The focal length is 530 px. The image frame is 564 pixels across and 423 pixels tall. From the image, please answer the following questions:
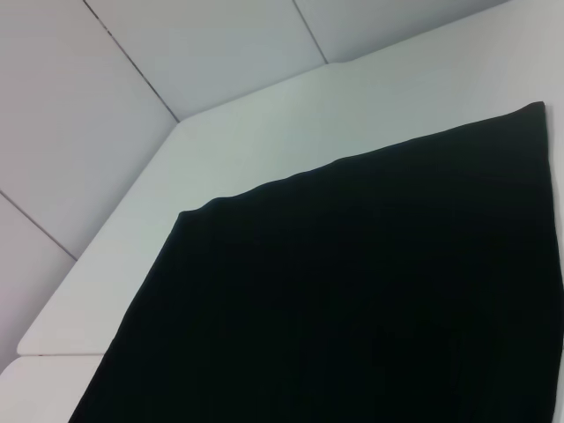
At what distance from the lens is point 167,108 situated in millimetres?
1157

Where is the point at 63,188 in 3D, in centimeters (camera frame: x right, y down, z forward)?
(-39.6, -4.4, 95.3)

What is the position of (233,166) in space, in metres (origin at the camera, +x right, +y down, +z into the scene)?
(-0.088, -0.074, 0.861)

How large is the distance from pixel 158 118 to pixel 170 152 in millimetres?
113

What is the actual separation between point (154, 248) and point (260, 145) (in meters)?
0.233

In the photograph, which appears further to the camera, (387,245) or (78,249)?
(78,249)

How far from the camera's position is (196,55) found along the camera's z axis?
3.363 ft

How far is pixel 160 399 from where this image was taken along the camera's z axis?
54.4 centimetres

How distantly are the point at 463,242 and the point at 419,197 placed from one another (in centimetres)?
8.9

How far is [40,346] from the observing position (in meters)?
0.778

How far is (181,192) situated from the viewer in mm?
902

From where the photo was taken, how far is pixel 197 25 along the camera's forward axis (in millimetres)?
970

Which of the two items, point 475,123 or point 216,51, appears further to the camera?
point 216,51

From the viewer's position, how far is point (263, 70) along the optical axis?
1002 mm

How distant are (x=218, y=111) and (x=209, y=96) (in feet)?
0.125

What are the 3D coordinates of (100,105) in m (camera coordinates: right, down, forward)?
(-0.358, -0.206, 1.028)

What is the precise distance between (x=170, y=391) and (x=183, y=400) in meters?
0.027

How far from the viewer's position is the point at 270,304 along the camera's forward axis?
556 millimetres

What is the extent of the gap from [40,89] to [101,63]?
14.5 centimetres

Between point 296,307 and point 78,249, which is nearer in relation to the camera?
point 296,307

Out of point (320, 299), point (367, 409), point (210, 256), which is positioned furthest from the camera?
point (210, 256)

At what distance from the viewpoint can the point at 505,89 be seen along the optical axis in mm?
609

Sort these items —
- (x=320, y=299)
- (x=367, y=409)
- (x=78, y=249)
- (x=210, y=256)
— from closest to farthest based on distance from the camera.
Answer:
(x=367, y=409), (x=320, y=299), (x=210, y=256), (x=78, y=249)
